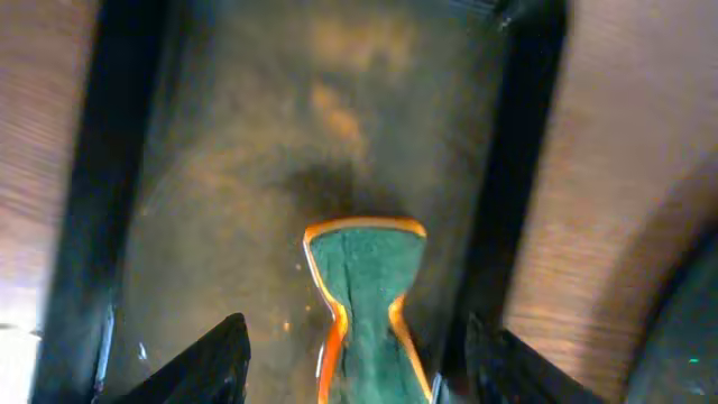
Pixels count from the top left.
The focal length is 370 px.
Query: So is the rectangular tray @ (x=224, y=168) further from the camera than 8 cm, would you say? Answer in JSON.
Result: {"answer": true}
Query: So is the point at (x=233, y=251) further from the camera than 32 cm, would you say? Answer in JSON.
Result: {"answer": false}
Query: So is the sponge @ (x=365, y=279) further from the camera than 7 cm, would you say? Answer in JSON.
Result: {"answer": true}
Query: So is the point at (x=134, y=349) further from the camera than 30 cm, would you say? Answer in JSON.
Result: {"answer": false}
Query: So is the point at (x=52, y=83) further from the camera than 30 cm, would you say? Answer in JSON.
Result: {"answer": false}
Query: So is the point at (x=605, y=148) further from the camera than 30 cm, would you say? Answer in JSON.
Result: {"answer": false}
